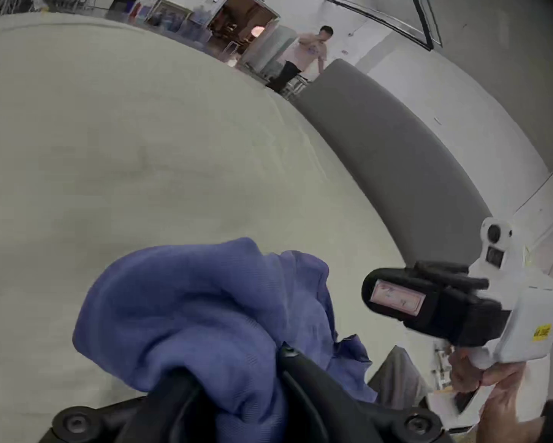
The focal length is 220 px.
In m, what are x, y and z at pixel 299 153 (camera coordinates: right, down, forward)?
(0.076, -0.219, 0.677)

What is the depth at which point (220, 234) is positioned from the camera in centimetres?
24.9

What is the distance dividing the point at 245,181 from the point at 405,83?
26.008ft

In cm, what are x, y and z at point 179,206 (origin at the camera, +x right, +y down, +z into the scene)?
(-10.9, -1.8, 23.0)

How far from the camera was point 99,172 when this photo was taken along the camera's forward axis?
0.175 metres

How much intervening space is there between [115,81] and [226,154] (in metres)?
0.272

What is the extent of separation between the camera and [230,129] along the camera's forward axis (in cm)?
44.4

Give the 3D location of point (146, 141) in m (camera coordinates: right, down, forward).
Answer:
(-0.174, -0.117, 0.251)

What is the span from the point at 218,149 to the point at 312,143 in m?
0.666

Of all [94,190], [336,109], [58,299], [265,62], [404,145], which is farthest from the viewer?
[265,62]

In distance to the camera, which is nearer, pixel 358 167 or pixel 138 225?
pixel 138 225

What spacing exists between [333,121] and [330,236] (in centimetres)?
103.4

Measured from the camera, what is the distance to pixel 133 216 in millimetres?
182

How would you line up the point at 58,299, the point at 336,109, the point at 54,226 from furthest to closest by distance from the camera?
the point at 336,109 > the point at 54,226 > the point at 58,299

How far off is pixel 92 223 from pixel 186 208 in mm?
108

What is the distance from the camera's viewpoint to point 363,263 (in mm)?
514

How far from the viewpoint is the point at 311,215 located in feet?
1.484

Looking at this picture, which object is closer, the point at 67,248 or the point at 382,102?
the point at 67,248

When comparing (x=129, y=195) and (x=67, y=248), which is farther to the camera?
(x=129, y=195)

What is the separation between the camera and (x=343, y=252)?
0.458m

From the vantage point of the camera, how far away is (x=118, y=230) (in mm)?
163

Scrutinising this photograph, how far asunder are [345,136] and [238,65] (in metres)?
5.657

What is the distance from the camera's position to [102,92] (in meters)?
0.240
